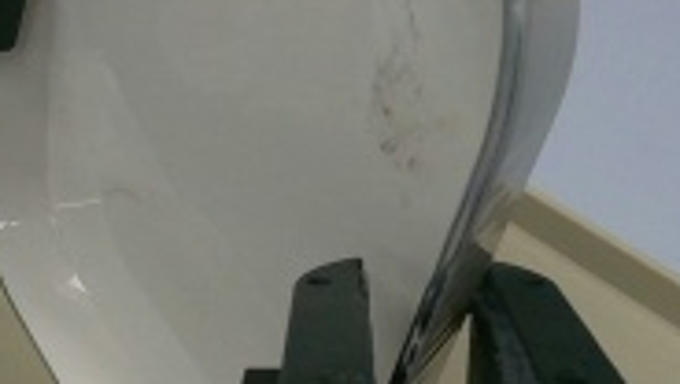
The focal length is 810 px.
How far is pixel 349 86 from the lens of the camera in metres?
0.12

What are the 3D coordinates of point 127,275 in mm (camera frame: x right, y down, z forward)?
(-48, 19, 183)

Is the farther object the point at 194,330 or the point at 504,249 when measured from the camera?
the point at 504,249

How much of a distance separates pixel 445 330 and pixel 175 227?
9.2 centimetres

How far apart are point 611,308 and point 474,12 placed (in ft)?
0.53

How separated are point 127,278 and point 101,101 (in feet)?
0.13

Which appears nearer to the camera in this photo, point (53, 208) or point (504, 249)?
point (53, 208)

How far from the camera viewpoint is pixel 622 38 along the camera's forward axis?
32.0 centimetres

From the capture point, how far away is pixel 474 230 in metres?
0.09

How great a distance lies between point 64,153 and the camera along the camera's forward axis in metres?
0.20

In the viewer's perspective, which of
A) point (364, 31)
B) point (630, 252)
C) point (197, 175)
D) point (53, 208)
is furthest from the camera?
point (630, 252)

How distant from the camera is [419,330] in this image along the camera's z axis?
8.8 cm

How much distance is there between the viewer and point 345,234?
12.2cm

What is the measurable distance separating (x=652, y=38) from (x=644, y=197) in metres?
0.08

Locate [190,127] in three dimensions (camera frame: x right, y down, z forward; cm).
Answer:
(-3.0, -1.3, 16.7)

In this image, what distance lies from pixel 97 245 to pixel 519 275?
0.395 feet

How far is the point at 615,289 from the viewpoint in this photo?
0.791 feet

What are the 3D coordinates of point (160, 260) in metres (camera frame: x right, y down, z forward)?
(-0.039, 0.015, 0.176)

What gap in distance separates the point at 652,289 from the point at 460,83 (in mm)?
158

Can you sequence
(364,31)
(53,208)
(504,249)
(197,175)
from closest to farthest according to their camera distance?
(364,31)
(197,175)
(53,208)
(504,249)

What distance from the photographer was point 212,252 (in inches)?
6.47

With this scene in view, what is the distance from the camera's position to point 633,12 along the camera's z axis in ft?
1.08
